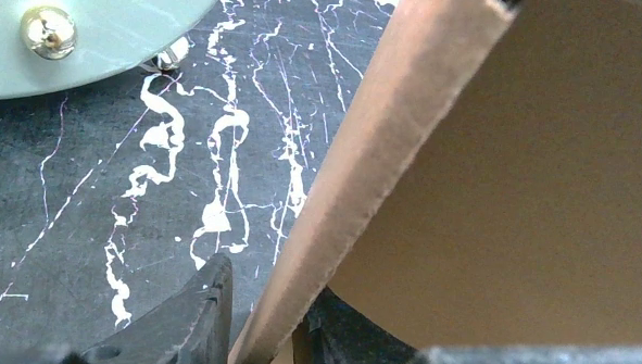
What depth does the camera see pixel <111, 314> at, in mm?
182 millimeters
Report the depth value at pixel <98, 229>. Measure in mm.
205 millimeters
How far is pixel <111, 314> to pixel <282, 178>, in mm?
117 millimeters
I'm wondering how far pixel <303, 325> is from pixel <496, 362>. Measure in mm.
76 millimeters
